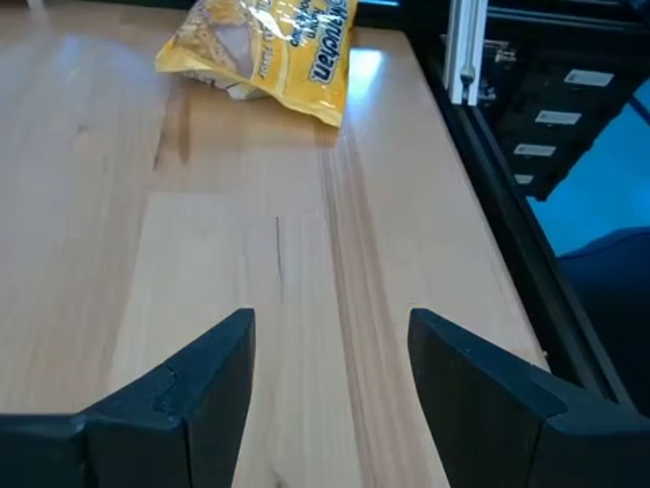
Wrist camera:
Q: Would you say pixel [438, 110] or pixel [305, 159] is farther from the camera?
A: pixel [438, 110]
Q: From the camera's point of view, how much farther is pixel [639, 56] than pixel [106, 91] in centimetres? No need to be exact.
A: about 16 cm
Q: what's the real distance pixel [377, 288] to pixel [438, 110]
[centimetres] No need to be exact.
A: about 17 cm
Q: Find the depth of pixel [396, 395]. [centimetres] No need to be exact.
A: about 18 cm
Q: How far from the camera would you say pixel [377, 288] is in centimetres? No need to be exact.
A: about 21 cm
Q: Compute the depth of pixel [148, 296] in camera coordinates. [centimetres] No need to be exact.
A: about 19 cm
